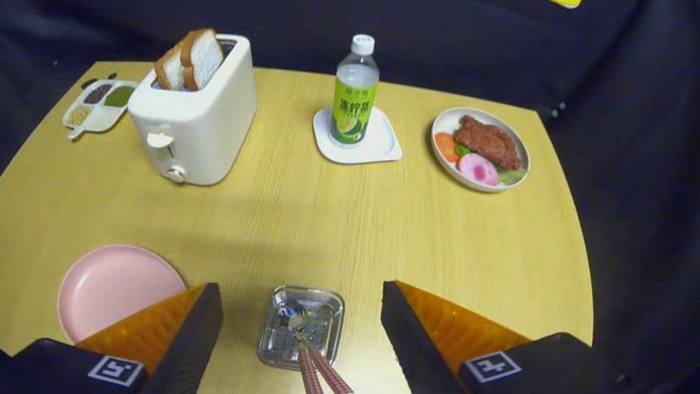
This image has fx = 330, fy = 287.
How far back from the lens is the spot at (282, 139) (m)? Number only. 0.555
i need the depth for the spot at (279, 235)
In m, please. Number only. 0.448
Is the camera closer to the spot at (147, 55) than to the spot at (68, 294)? no
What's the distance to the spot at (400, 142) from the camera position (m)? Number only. 0.583
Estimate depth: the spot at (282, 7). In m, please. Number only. 0.578
